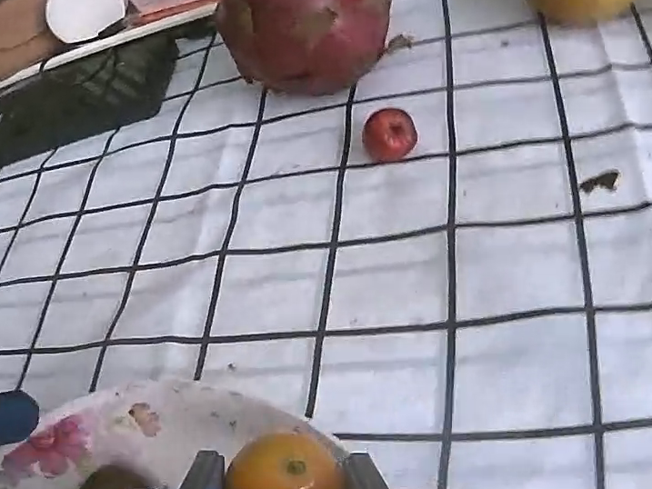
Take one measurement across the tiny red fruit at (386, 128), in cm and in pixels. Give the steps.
True span ≈ 2.2 cm
Opposite edges: (380, 109), (397, 161)
Apparent span = √((397 - 380)² + (161 - 109)²) = 55 px
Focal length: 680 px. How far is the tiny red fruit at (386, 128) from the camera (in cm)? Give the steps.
Depth = focal length · true span / apparent span = 680 · 2.2 / 55 = 27.2 cm
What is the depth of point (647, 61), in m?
0.247
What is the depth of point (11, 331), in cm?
30.8
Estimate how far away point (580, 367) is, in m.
0.194
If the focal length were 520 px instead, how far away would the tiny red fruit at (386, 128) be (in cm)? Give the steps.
Depth = focal length · true span / apparent span = 520 · 2.2 / 55 = 20.8 cm
